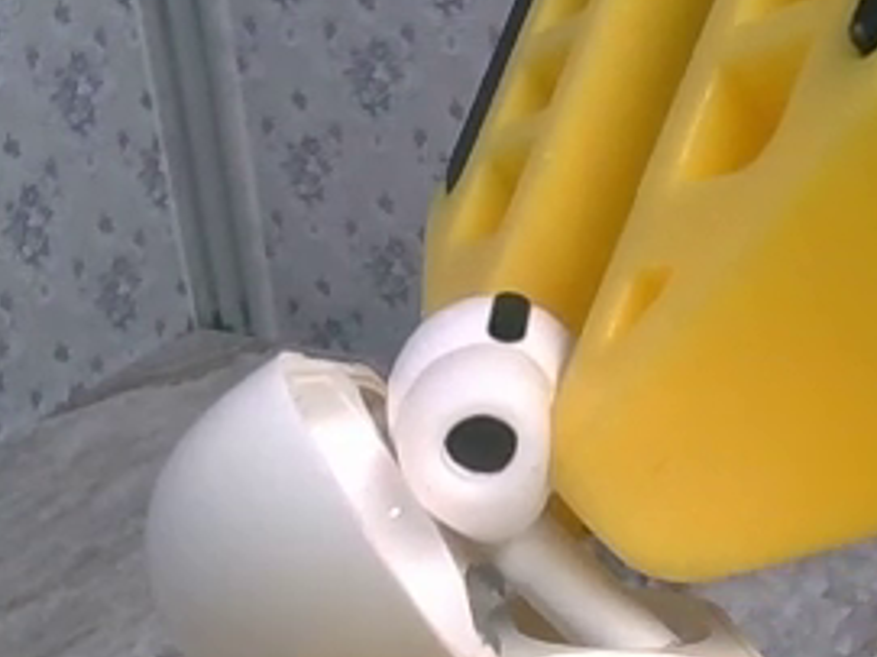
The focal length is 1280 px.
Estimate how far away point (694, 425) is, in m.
0.084
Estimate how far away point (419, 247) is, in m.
0.842
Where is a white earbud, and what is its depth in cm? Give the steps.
Pixel: (477, 373)
Endpoints: (386, 403), (553, 425)
Span in the image = √((553 − 386)² + (425 − 403)²) = 168 px
True span ≈ 1.2 cm
Distance from the camera = focal length × true span / span in the image = 1280 × 1.2 / 168 = 9.1 cm
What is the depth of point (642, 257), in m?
0.087
